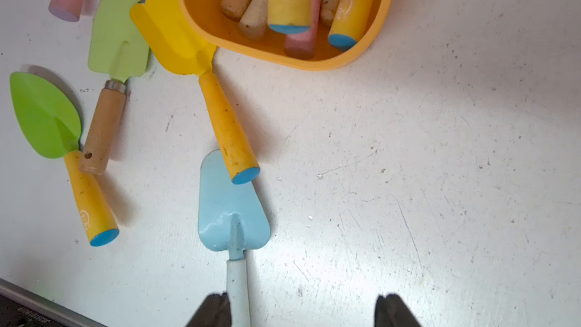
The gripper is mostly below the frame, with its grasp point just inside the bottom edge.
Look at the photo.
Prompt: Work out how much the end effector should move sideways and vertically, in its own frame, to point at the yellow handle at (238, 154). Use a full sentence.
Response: The alignment correction needed for the yellow handle at (238, 154) in the gripper frame is 5.9cm left and 3.9cm down.

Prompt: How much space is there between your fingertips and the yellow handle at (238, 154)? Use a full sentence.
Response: The straight-line distance between the gripper tips and the yellow handle at (238, 154) is 17.5cm.

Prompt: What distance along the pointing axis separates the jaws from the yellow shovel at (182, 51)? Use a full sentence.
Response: Looking down the gripper's axis, the fingertips are behind the yellow shovel at (182, 51) by 25.2cm.

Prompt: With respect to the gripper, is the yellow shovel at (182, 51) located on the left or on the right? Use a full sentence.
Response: To line up with the yellow shovel at (182, 51), the gripper must shift left.

